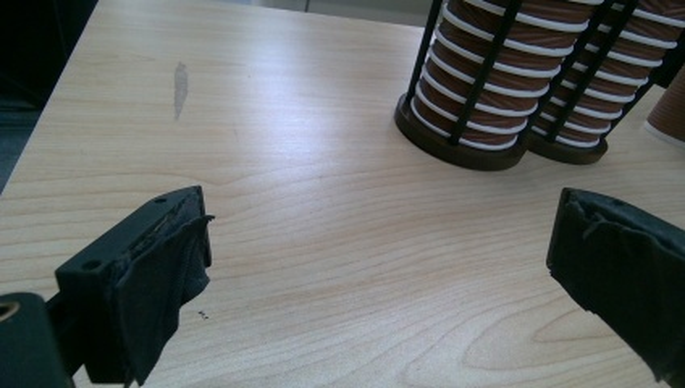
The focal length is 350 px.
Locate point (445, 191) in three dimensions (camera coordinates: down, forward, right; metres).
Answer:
(-0.002, 0.227, 0.066)

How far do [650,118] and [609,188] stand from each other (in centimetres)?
21.2

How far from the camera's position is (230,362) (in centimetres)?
12.3

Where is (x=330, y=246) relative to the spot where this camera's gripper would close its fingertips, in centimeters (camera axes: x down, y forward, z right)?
(2.4, 6.1, -1.6)

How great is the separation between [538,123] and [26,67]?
1.49 meters

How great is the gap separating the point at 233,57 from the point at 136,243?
0.30m

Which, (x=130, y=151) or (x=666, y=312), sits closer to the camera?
(x=666, y=312)

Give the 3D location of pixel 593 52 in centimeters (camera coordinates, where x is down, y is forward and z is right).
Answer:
(-10.2, 24.9, 18.0)

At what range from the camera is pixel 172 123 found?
0.22 meters

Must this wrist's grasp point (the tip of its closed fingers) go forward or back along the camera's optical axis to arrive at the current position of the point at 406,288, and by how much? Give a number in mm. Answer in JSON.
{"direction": "forward", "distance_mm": 51}

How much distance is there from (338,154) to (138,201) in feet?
0.40

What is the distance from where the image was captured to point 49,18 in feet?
3.49

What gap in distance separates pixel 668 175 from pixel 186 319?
403mm

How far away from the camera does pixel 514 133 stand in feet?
0.83

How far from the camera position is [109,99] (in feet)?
0.76

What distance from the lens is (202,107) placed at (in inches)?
9.66

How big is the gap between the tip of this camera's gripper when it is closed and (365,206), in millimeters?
89

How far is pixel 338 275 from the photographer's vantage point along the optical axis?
0.526 feet

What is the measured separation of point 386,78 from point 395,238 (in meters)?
0.22

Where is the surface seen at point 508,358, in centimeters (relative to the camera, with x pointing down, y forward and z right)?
(6.8, 14.5, 6.9)

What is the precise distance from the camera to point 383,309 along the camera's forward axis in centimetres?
15.2

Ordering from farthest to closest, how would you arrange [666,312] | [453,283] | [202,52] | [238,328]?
[202,52] → [453,283] → [238,328] → [666,312]

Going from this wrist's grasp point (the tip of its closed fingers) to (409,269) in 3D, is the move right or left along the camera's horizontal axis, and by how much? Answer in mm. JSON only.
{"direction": "right", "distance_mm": 23}

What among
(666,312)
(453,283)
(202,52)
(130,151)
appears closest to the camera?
(666,312)

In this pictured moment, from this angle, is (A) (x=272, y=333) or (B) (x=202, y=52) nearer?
(A) (x=272, y=333)

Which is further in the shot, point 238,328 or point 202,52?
point 202,52

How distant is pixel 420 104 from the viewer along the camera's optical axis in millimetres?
263
